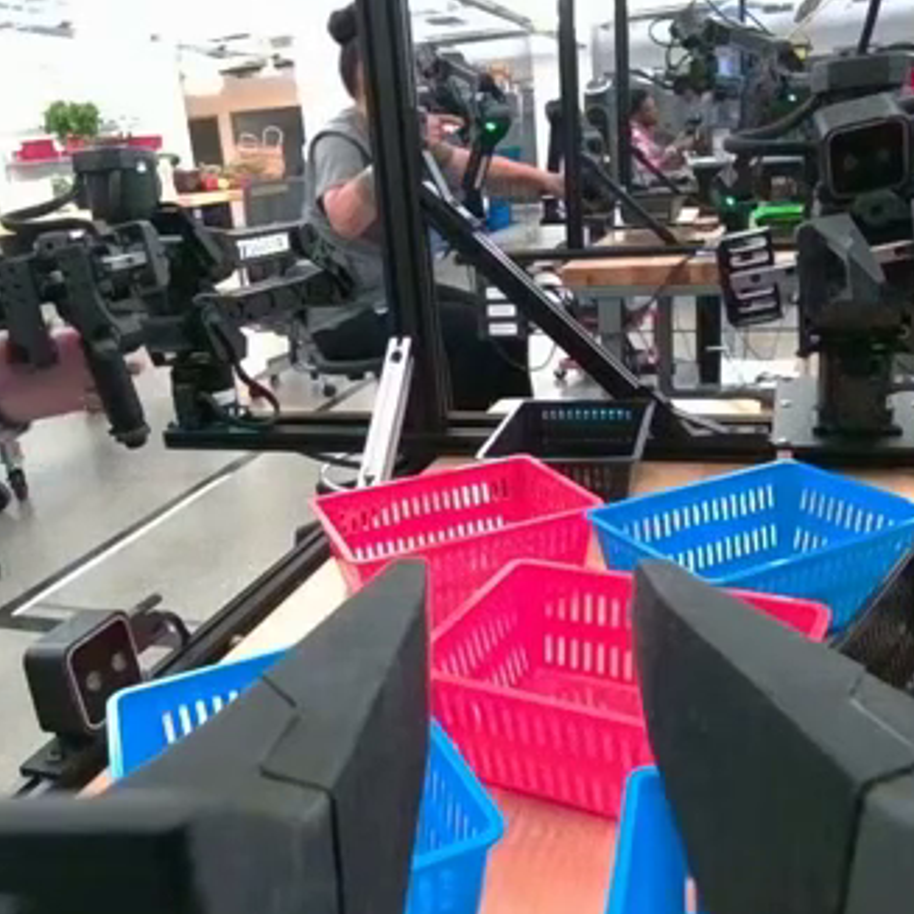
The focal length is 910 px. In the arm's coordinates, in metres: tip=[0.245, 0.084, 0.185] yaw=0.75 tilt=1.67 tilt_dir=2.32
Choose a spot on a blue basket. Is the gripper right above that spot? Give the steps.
Blue basket: pixel (163, 708)
Spot straight below the gripper: below the picture
Offset right in the picture: about -0.147 m
Offset up in the picture: about 0.231 m
Picture right, in the arm's axes = (cos(yaw), sin(yaw)) = (cos(0.75), sin(0.75)) = (0.732, 0.682)
Picture up, in the arm's axes = (-sin(yaw), cos(yaw)) = (-0.682, 0.732)
Move = offset right * picture right + offset up * picture up = -0.147 * (0.732, 0.682) + 0.231 * (-0.682, 0.732) = (-0.265, 0.069) m
Goal = tip + move = (0.245, 0.084) + (-0.265, 0.069) = (-0.020, 0.153) m
Length of the move = sqrt((-0.265)^2 + 0.069^2) = 0.274 m
Lined up (within 0.02 m)? 0.274 >= 0.02, so no
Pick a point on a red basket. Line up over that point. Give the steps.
Red basket: pixel (529, 722)
Spot straight below the gripper: below the picture
Offset right in the picture: about 0.002 m
Offset up in the picture: about 0.230 m
Picture right, in the arm's axes = (cos(yaw), sin(yaw)) = (cos(0.75), sin(0.75)) = (0.732, 0.682)
Picture up, in the arm's axes = (-sin(yaw), cos(yaw)) = (-0.682, 0.732)
Move = offset right * picture right + offset up * picture up = 0.002 * (0.732, 0.682) + 0.230 * (-0.682, 0.732) = (-0.155, 0.170) m
Goal = tip + move = (0.245, 0.084) + (-0.155, 0.170) = (0.090, 0.254) m
Length of the move = sqrt((-0.155)^2 + 0.170^2) = 0.230 m
Lined up before the move (within 0.02 m)? 0.230 >= 0.02, so no
